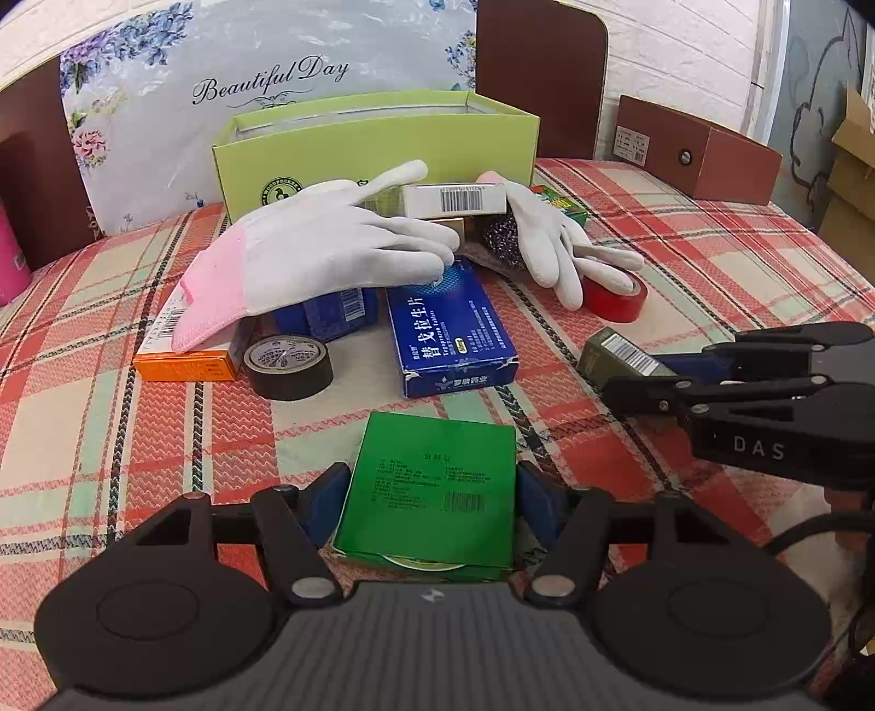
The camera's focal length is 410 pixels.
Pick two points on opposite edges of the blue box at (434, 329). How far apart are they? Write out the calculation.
Real size ≈ 5.7 cm
Opposite edges: (395, 337), (498, 318)
Size in pixels = √((498 − 395)² + (337 − 318)²) = 105 px
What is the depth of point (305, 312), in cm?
20.5
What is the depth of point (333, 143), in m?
0.275
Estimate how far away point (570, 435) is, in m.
0.185
